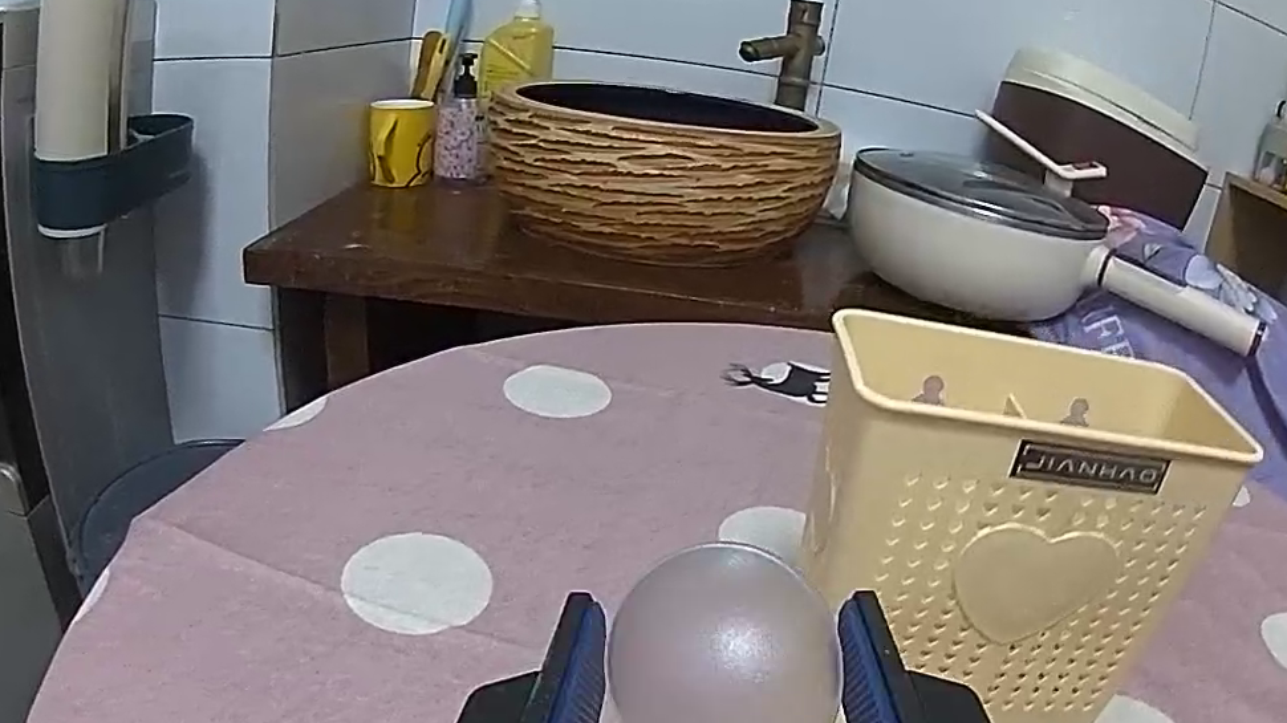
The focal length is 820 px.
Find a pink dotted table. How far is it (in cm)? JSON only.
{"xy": [323, 677], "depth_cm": 28.0}
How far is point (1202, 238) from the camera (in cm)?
117.4
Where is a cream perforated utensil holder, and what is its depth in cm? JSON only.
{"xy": [1026, 557], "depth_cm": 23.7}
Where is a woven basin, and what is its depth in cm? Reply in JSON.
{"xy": [668, 173], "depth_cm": 70.7}
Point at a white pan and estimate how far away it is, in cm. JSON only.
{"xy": [973, 232], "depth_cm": 72.0}
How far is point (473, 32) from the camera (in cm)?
102.6
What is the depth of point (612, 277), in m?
0.733
